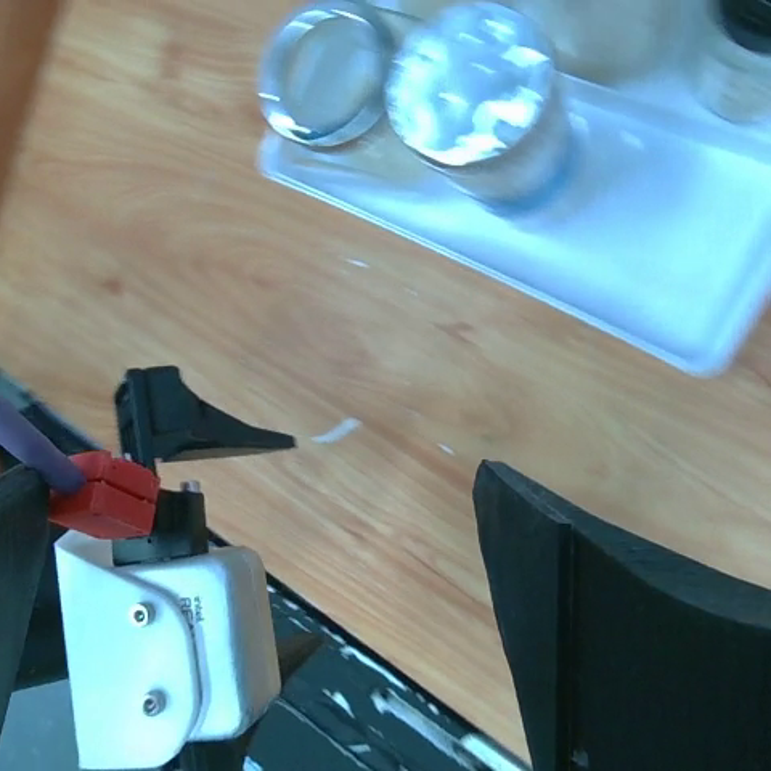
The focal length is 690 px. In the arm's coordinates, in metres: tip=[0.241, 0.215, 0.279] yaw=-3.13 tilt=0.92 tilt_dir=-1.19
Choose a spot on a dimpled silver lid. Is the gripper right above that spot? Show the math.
Dimpled silver lid: pixel (473, 73)
Going straight down, the gripper lands at: (497, 404)
Error right in the image ≈ 0.020 m (measured in the arm's xy plane; from this camera angle, the point appears left of the landing spot)
Error up in the image ≈ 0.122 m
Image right, in the arm's axes = (cos(yaw), sin(yaw)) = (cos(-3.13), sin(-3.13)) = (-1.000, -0.012)
Image up, in the arm's axes = (-sin(yaw), cos(yaw)) = (0.012, -1.000)
Move = error right × image right + error up × image up = 0.020 × (-1.000, -0.012) + 0.122 × (0.012, -1.000) = (-0.019, -0.122) m
New position = tip + move = (0.241, 0.215) + (-0.019, -0.122) = (0.222, 0.093) m
Distance to move = √((-0.019)² + (-0.122)²) = 0.123 m
Lined up (within 0.02 m)? 0.123 ≥ 0.02, so no
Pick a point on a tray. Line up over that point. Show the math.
Tray: pixel (657, 252)
Going straight down, the gripper lands at: (497, 404)
Error right in the image ≈ 0.080 m
Error up in the image ≈ 0.078 m
Image right, in the arm's axes = (cos(yaw), sin(yaw)) = (cos(-3.13), sin(-3.13)) = (-1.000, -0.012)
Image up, in the arm's axes = (-sin(yaw), cos(yaw)) = (0.012, -1.000)
Move = error right × image right + error up × image up = 0.080 × (-1.000, -0.012) + 0.078 × (0.012, -1.000) = (-0.079, -0.079) m
New position = tip + move = (0.241, 0.215) + (-0.079, -0.079) = (0.162, 0.136) m
Distance to move = √((-0.079)² + (-0.079)²) = 0.112 m
Lined up before moving (within 0.02 m)? 0.112 ≥ 0.02, so no
